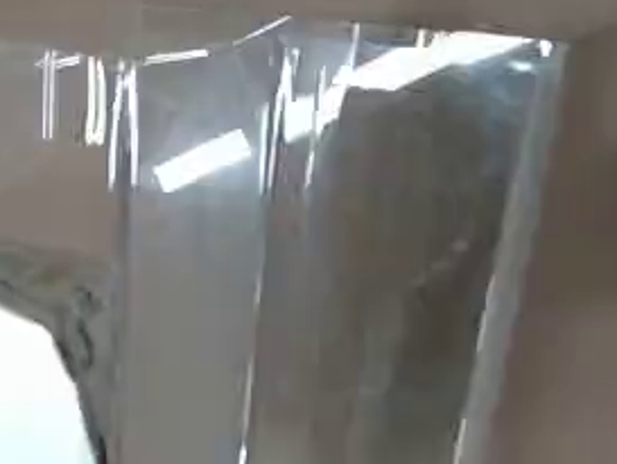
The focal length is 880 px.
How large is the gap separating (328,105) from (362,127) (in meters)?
0.014

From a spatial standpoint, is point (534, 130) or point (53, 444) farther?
point (534, 130)

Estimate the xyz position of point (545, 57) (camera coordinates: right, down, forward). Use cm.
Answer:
(7.2, -5.3, 28.6)

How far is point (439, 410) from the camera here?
12.84 inches

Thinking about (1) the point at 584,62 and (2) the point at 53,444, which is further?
(1) the point at 584,62

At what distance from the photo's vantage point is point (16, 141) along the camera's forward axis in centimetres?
36.3

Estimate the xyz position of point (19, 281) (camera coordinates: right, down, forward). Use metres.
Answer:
(-0.131, 0.022, 0.382)

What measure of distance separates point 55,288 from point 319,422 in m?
0.129

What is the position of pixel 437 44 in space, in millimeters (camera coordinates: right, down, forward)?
(40, -60, 295)

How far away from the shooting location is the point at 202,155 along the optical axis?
33.3 cm

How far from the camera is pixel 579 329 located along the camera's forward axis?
304 mm

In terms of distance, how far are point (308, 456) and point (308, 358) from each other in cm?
4.2

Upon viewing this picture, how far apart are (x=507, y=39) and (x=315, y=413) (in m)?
0.154

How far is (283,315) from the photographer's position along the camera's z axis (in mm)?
337

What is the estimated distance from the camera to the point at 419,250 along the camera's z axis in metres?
0.314

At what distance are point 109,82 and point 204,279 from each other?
0.086 meters

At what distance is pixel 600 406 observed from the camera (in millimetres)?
308

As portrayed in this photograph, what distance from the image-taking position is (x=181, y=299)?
0.352 metres

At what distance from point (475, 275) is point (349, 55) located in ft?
0.282

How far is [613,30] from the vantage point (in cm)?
27.9
